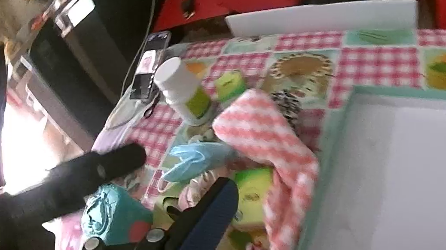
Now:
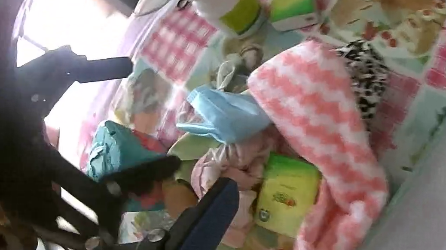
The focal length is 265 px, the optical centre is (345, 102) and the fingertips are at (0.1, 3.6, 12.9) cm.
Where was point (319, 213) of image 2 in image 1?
[277, 190]
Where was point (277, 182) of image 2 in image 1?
[243, 188]
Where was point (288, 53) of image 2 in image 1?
[236, 101]
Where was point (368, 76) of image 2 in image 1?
[286, 105]
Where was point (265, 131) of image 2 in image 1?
[229, 155]
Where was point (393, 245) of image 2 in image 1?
[342, 211]
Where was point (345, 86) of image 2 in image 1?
[272, 105]
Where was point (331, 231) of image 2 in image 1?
[290, 203]
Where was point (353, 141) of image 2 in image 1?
[285, 132]
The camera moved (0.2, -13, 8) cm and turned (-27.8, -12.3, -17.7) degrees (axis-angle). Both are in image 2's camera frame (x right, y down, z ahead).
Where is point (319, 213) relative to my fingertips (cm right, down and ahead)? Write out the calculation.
Match in image 1: (277, 190)
Lens distortion: small
With the camera's turn undone = (277, 190) rotated by (27.8, 12.3, 17.7) degrees = (334, 44)
Disparity in y = 44 - 213 = -169 px
Pixels from centre = 44 - 102 = -58 px
Depth = (focal length × move down - pixels from centre × move ahead) / disparity = (265 × (-13) - (-58) × 8) / (-169) = (-3445 - (-464)) / (-169) = -2981 / (-169) = 17.6 cm
Right of the camera ≈ -1.8 cm
Down from the camera ≈ 7.9 cm
Offset = (right, down, depth) - fingertips = (-1.8, 7.9, 17.6) - (0.1, 3.6, 12.9) = (-1.9, 4.3, 4.7) cm
Between the fingers? no
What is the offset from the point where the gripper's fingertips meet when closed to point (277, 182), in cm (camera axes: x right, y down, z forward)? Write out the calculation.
Match in image 1: (243, 188)
Lens distortion: noticeable, but triangulation still works here
With the camera's turn undone = (243, 188) rotated by (27.8, 12.3, 17.7) degrees = (305, 32)
Disparity in y = 32 - 182 = -150 px
Pixels from centre = 32 - 102 = -70 px
Depth = (focal length × move down - pixels from centre × move ahead) / disparity = (265 × (-13) - (-70) × 8) / (-150) = (-3445 - (-560)) / (-150) = -2885 / (-150) = 19.2 cm
Right of the camera ≈ -5.2 cm
Down from the camera ≈ 6.2 cm
Offset = (right, down, depth) - fingertips = (-5.2, 6.2, 19.2) - (0.1, 3.6, 12.9) = (-5.3, 2.6, 6.3) cm
Between the fingers? no
